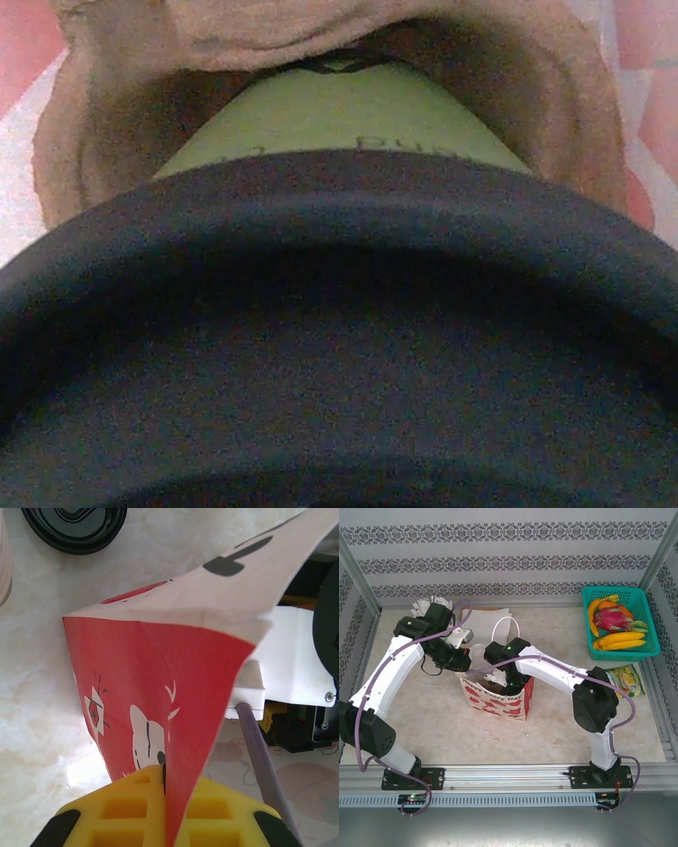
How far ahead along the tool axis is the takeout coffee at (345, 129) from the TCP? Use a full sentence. The forward offset of the takeout coffee at (345, 129) from the gripper's fingertips along the gripper's axis is 6 mm.
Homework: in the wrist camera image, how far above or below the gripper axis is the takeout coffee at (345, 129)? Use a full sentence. The up/down offset of the takeout coffee at (345, 129) from the tool axis, in the gripper's frame, is 49 mm up.
